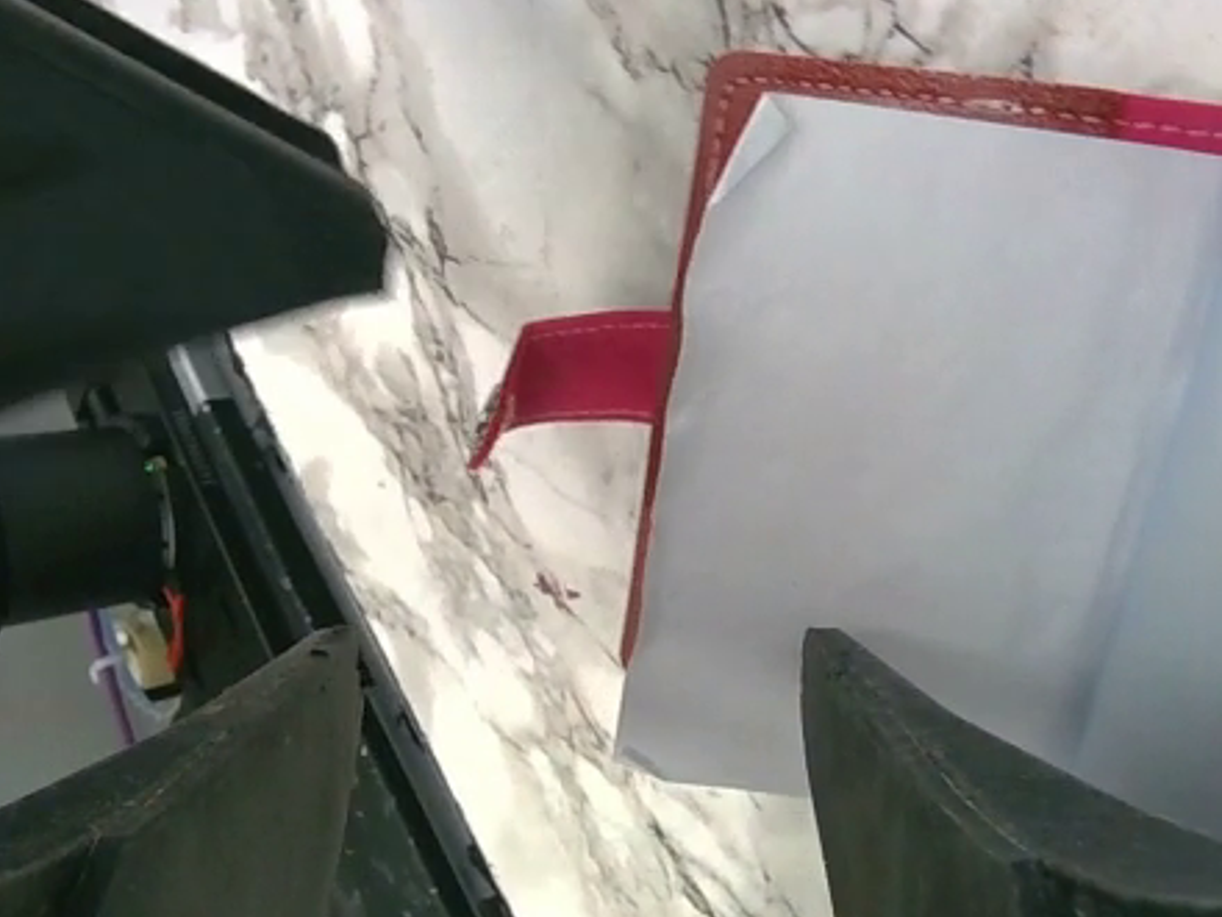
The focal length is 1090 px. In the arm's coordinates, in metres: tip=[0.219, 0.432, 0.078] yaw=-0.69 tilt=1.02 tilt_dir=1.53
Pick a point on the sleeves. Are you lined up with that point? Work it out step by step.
Sleeves: pixel (1056, 501)
Going straight down, the gripper lands at: (686, 622)
Error right in the image ≈ 0.046 m
Error up in the image ≈ 0.020 m
Image right, in the arm's axes = (cos(yaw), sin(yaw)) = (cos(-0.69), sin(-0.69)) = (0.771, -0.637)
Image up, in the arm's axes = (-sin(yaw), cos(yaw)) = (0.637, 0.771)
Move = error right × image right + error up × image up = 0.046 × (0.771, -0.637) + 0.020 × (0.637, 0.771) = (0.048, -0.014) m
Goal = tip + move = (0.219, 0.432) + (0.048, -0.014) = (0.267, 0.418) m
Length of the move = √(0.048² + (-0.014)²) = 0.050 m
Lined up (within 0.02 m)? 0.050 ≥ 0.02, so no
